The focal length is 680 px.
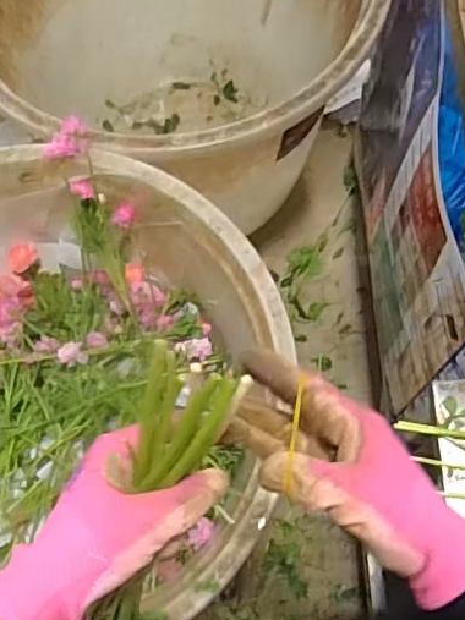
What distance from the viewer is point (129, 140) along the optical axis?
1044mm

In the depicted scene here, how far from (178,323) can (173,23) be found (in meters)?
0.956

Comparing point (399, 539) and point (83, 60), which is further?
point (83, 60)

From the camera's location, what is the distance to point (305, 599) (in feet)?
4.300

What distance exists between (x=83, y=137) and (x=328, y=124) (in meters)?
0.889

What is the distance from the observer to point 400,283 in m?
1.112

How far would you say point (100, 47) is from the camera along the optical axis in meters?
1.670

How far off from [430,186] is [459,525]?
639mm

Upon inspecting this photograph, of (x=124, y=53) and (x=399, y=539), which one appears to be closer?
(x=399, y=539)

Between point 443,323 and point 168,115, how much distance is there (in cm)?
110.6

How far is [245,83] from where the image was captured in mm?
1819

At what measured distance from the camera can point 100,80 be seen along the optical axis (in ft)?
5.589

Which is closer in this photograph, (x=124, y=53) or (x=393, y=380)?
(x=393, y=380)

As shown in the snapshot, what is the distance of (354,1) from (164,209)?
583 mm

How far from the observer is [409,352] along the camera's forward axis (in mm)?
1092

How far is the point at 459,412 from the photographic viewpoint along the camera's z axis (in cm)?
65.5

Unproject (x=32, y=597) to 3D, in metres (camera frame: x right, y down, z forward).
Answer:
(-0.095, 0.137, 0.307)

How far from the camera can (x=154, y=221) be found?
1.073 m

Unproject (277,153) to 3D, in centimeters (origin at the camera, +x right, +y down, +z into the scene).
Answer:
(7.9, -27.2, 125.8)

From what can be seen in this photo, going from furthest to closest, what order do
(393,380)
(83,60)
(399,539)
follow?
1. (83,60)
2. (393,380)
3. (399,539)

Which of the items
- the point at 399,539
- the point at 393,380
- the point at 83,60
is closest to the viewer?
the point at 399,539

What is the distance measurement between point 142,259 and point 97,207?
5.31 inches

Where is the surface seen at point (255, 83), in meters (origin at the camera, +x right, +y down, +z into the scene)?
(0.056, -0.561, 1.808)
